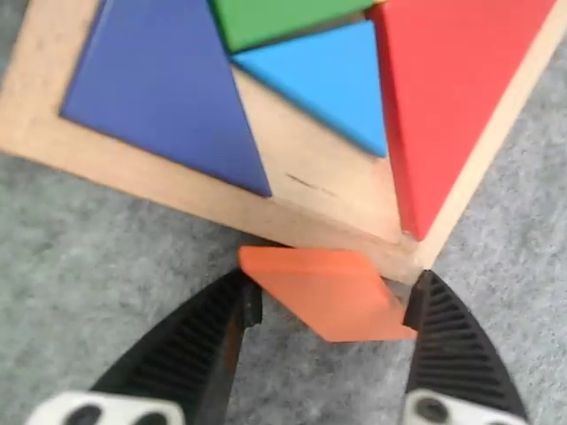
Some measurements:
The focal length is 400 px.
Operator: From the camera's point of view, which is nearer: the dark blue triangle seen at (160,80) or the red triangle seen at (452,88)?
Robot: the dark blue triangle
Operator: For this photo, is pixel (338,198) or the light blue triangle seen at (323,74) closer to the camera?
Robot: the light blue triangle seen at (323,74)
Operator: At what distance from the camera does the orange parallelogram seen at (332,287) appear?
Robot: 0.111 m
